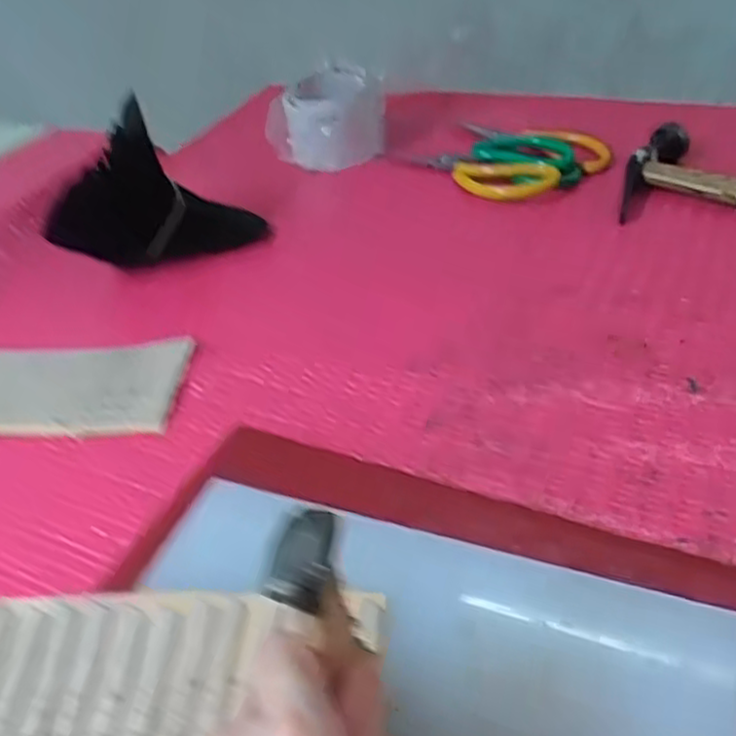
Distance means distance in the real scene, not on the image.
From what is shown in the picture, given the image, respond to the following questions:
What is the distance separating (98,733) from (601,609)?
0.672 ft

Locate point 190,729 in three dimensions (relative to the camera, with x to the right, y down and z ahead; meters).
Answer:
(-0.068, 0.138, 0.280)

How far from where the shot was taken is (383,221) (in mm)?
704

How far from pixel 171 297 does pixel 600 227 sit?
0.35 meters

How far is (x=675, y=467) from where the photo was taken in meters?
0.41

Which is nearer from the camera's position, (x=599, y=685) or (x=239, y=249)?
(x=599, y=685)

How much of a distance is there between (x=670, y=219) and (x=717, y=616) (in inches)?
15.11

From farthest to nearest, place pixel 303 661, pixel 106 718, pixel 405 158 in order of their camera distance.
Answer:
pixel 405 158 → pixel 106 718 → pixel 303 661

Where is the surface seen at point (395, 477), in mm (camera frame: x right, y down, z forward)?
(15, 60, 404)

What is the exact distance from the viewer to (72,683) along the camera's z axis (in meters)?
0.29

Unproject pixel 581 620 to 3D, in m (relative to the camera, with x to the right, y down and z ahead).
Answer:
(0.088, 0.104, 0.301)

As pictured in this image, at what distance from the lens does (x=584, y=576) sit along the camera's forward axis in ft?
1.04

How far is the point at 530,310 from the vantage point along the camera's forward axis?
52.0 cm

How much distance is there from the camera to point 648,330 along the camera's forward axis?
0.50 m

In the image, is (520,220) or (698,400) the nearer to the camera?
(698,400)

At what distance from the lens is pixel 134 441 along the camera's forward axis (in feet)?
1.51

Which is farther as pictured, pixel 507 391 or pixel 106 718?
pixel 507 391

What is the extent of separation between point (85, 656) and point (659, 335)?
397mm

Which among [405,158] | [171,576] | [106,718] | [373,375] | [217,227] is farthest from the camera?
[405,158]

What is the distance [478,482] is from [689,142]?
437mm

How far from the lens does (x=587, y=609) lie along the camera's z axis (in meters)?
0.30

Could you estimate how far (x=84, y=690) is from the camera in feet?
0.96

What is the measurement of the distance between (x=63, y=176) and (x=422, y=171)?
1.045 ft
